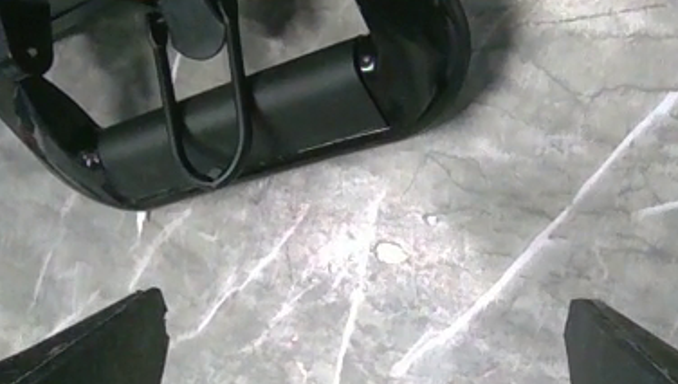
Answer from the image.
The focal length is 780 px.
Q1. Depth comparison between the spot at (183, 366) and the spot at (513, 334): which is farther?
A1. The spot at (183, 366) is deeper.

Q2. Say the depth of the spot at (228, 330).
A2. 23.8 cm, roughly.

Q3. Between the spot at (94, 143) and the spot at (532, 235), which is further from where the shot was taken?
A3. The spot at (94, 143) is deeper.

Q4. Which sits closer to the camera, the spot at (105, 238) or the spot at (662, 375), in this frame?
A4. The spot at (662, 375) is nearer the lens.

